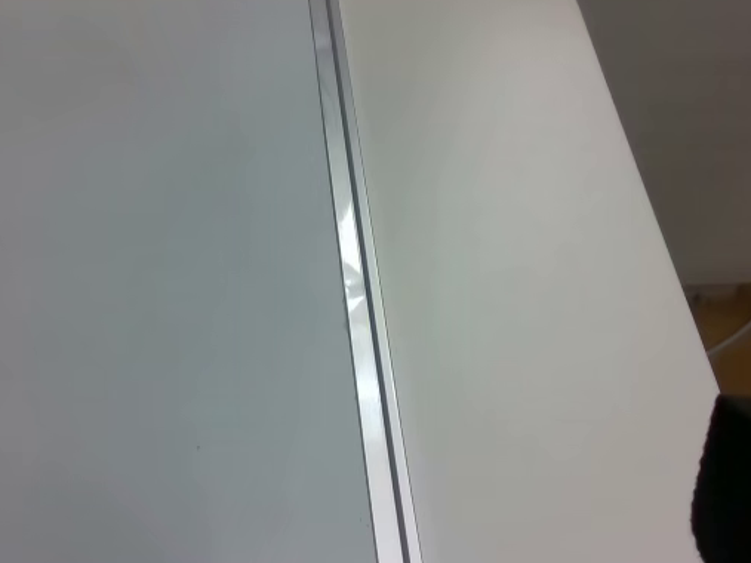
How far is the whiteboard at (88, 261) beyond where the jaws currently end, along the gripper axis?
Still 31.0 cm.
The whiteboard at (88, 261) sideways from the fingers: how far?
Just about 10.1 cm left.
